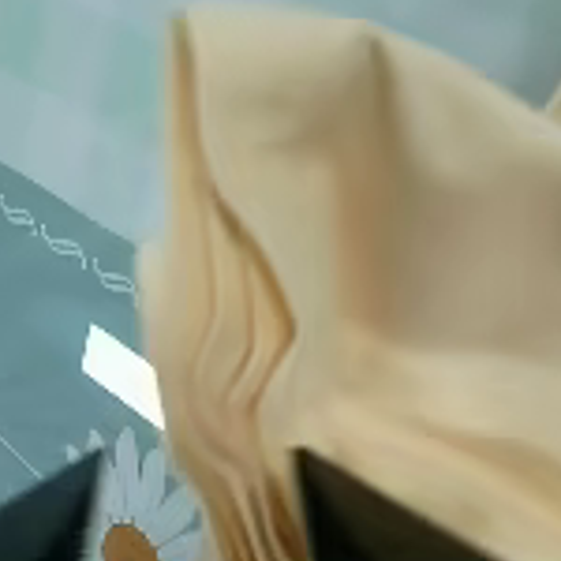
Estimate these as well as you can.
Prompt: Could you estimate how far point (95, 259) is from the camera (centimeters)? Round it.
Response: 37 cm

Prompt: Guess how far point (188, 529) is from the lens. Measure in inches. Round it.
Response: 14 in

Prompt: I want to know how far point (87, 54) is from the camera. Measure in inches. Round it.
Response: 14 in

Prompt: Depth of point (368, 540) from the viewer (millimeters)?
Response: 146 mm

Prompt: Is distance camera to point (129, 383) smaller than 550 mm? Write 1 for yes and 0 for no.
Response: 1

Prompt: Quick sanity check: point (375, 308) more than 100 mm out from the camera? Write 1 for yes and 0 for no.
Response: 1

